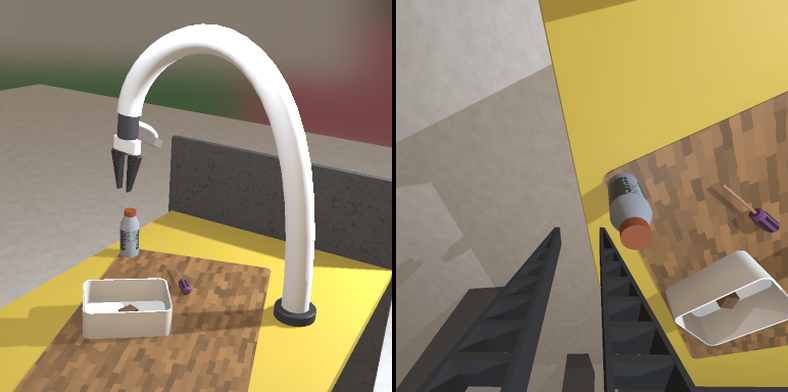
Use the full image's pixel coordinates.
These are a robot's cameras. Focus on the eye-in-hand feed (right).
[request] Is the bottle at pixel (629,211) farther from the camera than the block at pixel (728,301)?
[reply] No.
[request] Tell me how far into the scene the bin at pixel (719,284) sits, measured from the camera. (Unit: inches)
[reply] 11.9 in.
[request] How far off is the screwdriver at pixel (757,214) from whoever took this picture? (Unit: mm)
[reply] 263 mm.
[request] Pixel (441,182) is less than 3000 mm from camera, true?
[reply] Yes.
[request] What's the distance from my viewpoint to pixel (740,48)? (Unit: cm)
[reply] 19.3 cm.
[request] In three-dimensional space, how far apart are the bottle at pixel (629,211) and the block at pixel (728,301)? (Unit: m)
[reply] 0.327 m.
